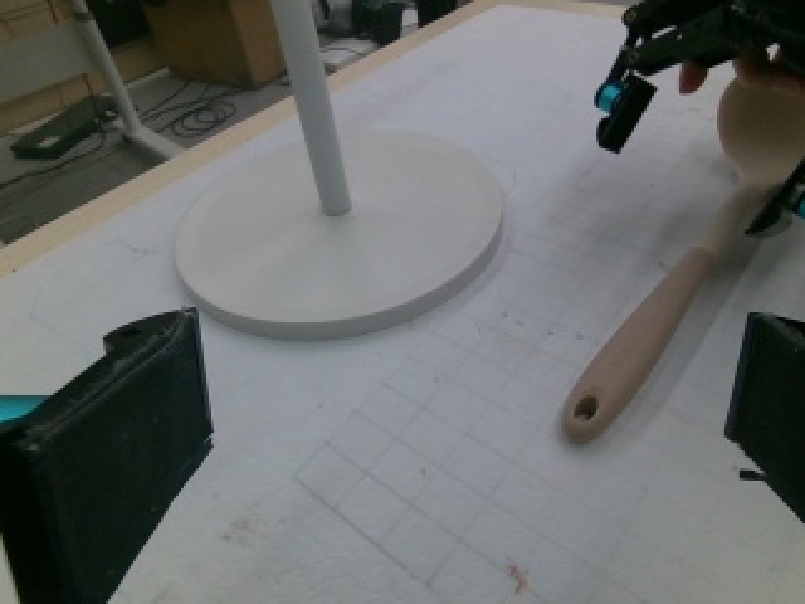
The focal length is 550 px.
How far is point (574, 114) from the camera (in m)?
0.446
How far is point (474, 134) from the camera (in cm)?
43.5
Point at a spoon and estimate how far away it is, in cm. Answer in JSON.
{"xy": [771, 122], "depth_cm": 32.8}
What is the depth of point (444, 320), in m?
0.290
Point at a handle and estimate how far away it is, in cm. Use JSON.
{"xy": [610, 381], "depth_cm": 23.4}
